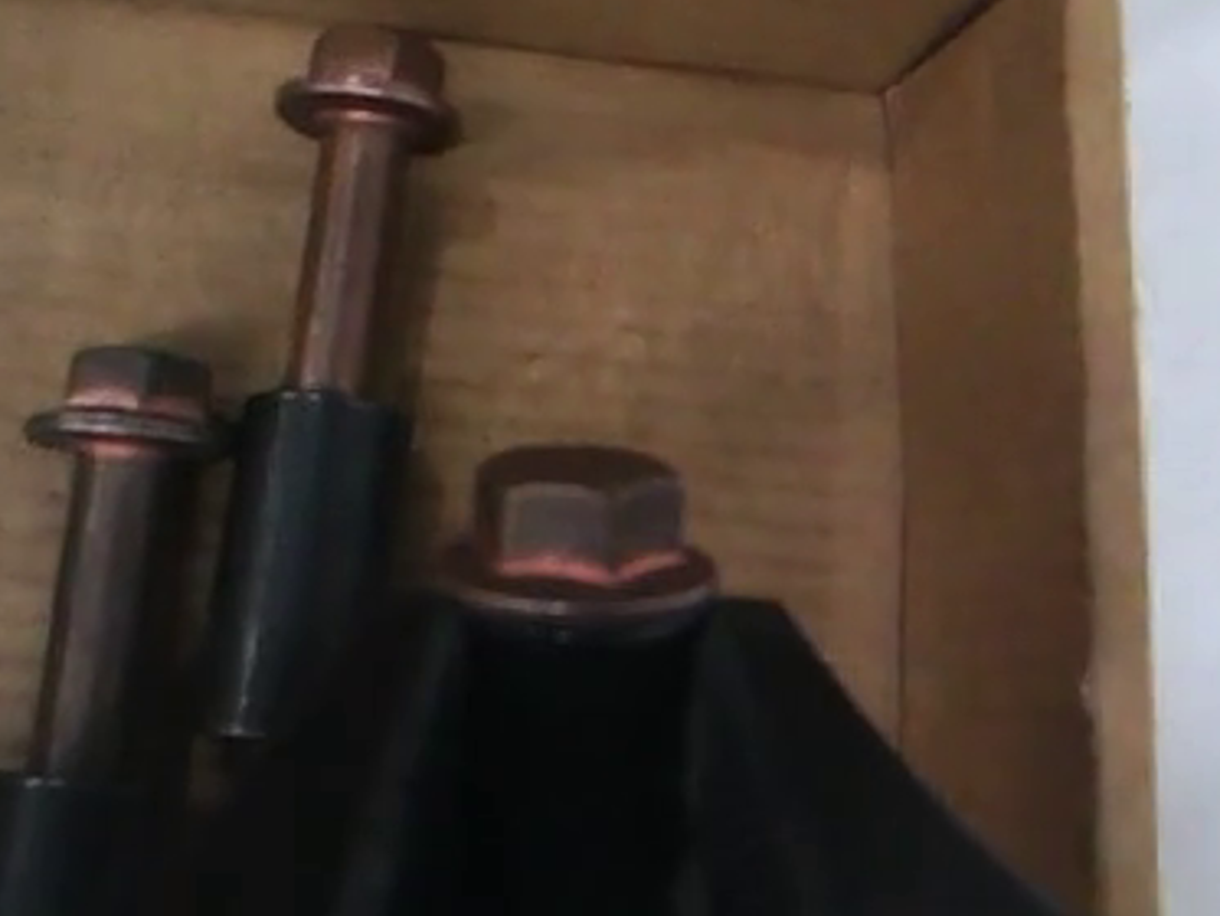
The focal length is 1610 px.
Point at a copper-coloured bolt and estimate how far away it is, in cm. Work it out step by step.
Pixel: (371, 103)
Edge pixels: (367, 27), (367, 374)
Size in the image = 374 - 27 = 347 px
True size ≈ 3.8 cm
Distance = focal length * true size / size in the image = 1610 * 3.8 / 347 = 17.6 cm
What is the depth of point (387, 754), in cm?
9.0
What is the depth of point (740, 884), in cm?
9.5
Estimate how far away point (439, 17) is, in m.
0.184
